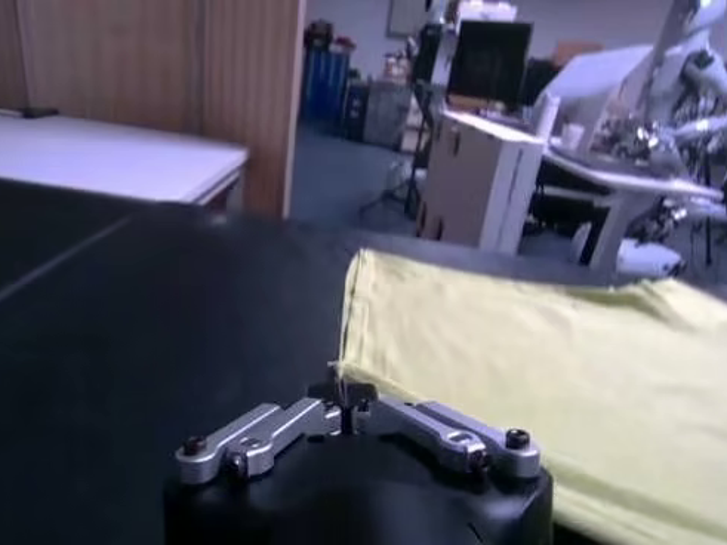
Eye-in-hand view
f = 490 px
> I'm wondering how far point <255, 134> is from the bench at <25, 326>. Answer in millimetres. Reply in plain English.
The distance is about 954 millimetres.
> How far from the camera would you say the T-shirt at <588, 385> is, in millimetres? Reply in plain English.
438 millimetres or so.
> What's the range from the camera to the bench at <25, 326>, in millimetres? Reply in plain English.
Estimated at 379 millimetres.
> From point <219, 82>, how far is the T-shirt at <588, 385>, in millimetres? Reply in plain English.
Looks like 1251 millimetres.
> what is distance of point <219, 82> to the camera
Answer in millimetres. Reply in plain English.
The depth is 1336 millimetres.
